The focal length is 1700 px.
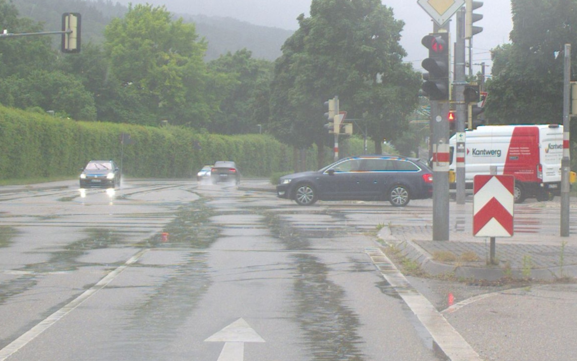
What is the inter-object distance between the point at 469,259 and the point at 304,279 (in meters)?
2.19

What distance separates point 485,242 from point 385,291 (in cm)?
260

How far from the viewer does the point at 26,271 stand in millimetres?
20495

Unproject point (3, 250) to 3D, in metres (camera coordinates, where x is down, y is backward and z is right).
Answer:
(0.99, -24.25, -4.07)

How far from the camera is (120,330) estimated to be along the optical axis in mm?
14278

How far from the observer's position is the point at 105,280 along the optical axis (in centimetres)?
1885

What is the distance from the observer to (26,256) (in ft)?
77.0

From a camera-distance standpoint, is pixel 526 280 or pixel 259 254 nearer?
pixel 526 280

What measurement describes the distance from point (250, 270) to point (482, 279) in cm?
286

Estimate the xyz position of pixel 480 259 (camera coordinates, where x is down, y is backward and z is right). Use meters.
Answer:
(0.98, -21.19, 2.40)

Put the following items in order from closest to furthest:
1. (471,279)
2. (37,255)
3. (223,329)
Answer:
(223,329)
(471,279)
(37,255)

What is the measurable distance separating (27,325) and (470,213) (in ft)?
25.3

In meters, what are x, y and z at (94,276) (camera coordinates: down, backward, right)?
(1.11, -19.89, -2.27)

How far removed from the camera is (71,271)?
67.7 feet

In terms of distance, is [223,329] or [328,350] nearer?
[223,329]

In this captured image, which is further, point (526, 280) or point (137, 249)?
point (137, 249)

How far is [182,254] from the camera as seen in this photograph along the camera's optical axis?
23942 mm

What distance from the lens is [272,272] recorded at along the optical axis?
68.5ft

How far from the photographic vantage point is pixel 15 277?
64.6 ft

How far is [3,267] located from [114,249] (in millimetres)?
3731

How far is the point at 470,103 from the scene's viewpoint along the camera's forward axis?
20696 millimetres

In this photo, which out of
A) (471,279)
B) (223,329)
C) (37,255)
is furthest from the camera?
(37,255)

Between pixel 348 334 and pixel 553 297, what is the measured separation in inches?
132
